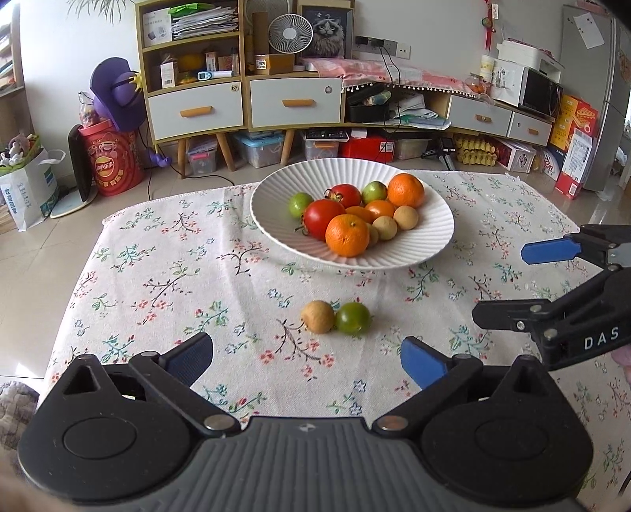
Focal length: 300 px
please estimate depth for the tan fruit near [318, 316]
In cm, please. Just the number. 21
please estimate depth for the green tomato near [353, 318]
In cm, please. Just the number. 21
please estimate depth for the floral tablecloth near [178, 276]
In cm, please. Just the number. 27
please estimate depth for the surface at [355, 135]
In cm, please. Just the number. 115
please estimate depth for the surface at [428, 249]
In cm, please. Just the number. 24
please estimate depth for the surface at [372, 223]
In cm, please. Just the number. 28
